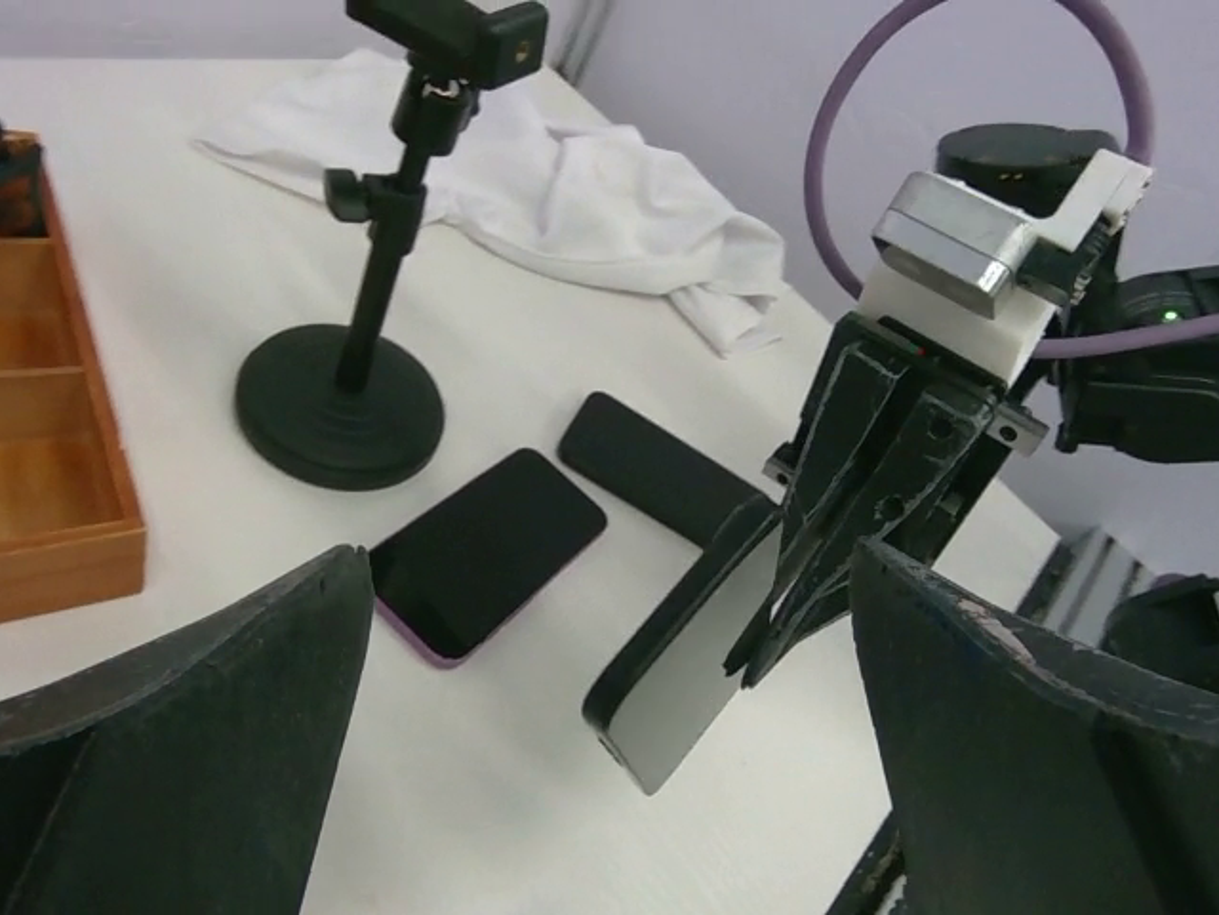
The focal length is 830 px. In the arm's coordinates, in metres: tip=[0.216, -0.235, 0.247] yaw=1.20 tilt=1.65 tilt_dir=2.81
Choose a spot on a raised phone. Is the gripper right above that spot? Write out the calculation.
Raised phone: at (690, 668)
Where the gripper would land: below the picture
Gap right in the picture ≈ 0.064 m
Gap up in the picture ≈ 0.039 m
Picture right, in the arm's axes = (cos(yaw), sin(yaw)) = (cos(1.20), sin(1.20)) = (0.362, 0.932)
Picture up, in the arm's axes = (-sin(yaw), cos(yaw)) = (-0.932, 0.362)
Move = gap right × picture right + gap up × picture up = 0.064 × (0.362, 0.932) + 0.039 × (-0.932, 0.362) = (-0.013, 0.074) m
Goal = tip + move = (0.216, -0.235) + (-0.013, 0.074) = (0.203, -0.161) m
Length of the move = √((-0.013)² + 0.074²) = 0.075 m
Lined up (within 0.02 m)? 0.075 ≥ 0.02, so no
